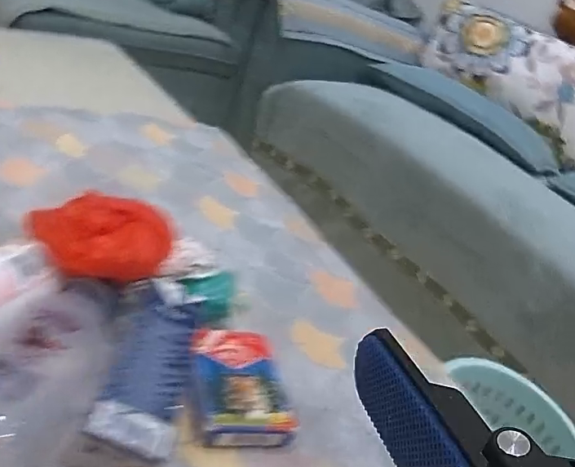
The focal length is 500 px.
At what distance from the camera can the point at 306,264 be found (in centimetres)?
50.2

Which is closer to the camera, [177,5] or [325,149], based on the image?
[325,149]

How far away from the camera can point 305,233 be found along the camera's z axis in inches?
21.98

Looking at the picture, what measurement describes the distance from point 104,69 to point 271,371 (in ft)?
2.468

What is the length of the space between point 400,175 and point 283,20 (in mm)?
549

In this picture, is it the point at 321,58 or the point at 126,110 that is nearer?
the point at 126,110

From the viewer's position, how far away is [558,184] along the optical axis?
1153 millimetres

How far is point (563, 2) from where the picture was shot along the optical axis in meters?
1.458

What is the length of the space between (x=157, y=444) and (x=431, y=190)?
919mm

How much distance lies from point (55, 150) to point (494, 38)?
1449mm

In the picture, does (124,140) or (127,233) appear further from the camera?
(124,140)

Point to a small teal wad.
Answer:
(211, 293)

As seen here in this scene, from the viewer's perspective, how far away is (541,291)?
85.0 cm

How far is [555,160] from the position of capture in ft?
4.377

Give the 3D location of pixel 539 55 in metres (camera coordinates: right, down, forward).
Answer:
(0.822, -0.518, 1.364)

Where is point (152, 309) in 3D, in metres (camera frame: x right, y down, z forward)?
(-0.076, 0.044, 0.277)

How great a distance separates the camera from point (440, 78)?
1.486 meters

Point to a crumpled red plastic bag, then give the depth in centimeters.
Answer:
(101, 236), 30.1 centimeters

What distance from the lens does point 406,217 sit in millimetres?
1076

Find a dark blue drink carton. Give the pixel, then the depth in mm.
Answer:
(142, 379), 231 mm
